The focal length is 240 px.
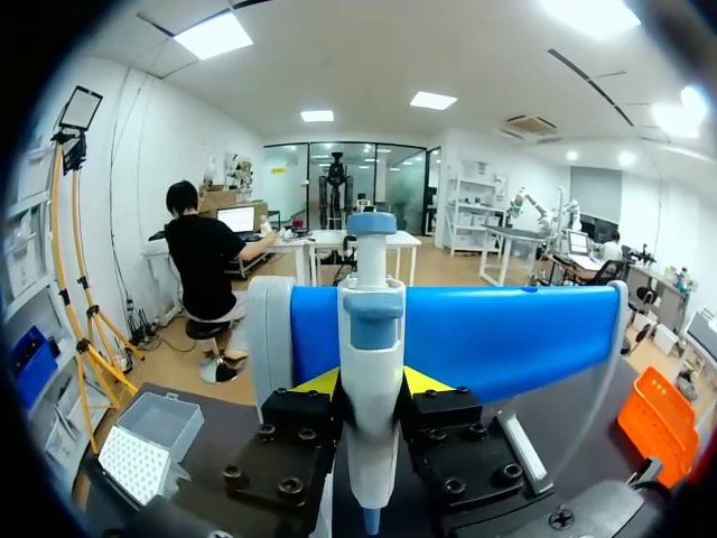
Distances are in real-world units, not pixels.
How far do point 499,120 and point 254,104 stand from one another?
4.00 m

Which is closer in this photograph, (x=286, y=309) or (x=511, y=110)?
(x=286, y=309)

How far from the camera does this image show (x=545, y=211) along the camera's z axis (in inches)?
78.29

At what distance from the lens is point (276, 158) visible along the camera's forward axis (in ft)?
15.78

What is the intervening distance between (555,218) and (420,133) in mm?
3605

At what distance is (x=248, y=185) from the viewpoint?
13.180 feet

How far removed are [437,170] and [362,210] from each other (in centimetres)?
455.2

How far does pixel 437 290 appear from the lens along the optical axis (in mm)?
114

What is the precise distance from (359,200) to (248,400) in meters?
1.48

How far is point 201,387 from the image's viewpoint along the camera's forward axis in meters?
1.13

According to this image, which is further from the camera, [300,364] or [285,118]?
[285,118]

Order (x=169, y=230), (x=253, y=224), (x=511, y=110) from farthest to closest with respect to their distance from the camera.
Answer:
(x=511, y=110)
(x=253, y=224)
(x=169, y=230)

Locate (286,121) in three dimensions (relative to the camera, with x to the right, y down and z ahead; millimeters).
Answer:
(-1683, -3191, 3761)

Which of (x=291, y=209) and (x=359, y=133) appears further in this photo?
(x=291, y=209)

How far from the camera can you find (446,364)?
111 mm

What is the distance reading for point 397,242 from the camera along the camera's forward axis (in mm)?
1640

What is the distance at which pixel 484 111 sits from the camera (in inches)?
105.48

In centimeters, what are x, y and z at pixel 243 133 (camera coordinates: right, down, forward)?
(-245.8, -285.6, 348.0)

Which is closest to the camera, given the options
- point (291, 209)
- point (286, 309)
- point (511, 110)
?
point (286, 309)

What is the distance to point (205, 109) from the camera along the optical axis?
2071mm

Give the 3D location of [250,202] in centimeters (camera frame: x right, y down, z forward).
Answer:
(-239.7, -157.4, 414.2)

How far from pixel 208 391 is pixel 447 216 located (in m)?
4.51

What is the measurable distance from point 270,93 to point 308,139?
2352 mm
